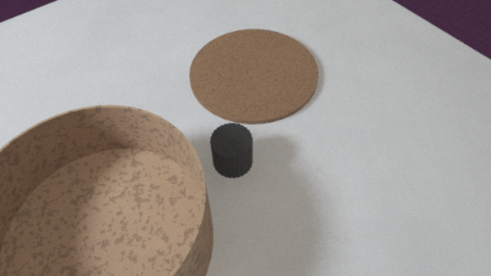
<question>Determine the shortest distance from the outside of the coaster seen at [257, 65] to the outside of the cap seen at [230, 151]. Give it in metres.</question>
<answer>~0.018 m</answer>
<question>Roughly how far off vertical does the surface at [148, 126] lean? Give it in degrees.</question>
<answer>~0°</answer>
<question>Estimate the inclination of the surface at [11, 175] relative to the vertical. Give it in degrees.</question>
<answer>~0°</answer>
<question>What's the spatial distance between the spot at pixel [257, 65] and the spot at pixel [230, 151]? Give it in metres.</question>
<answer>~0.095 m</answer>
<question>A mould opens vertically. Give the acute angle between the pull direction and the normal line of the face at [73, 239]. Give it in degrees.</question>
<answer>~0°</answer>
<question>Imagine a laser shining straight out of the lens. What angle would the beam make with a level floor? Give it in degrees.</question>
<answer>~54°</answer>
